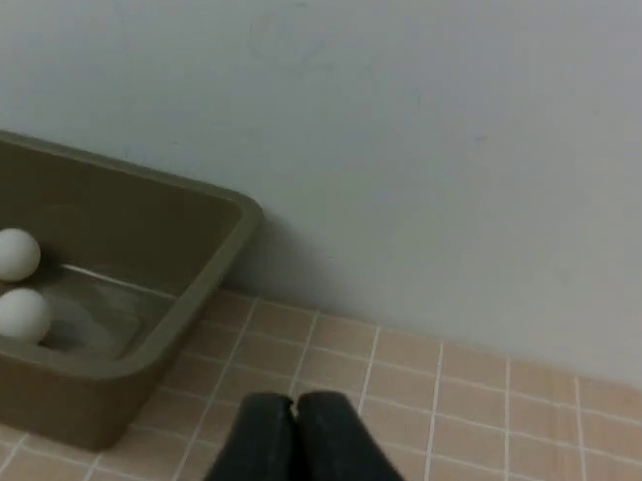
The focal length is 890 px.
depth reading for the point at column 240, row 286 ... 70 centimetres
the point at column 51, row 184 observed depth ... 66 centimetres
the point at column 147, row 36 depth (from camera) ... 61 centimetres
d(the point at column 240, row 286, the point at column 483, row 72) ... 25 centimetres
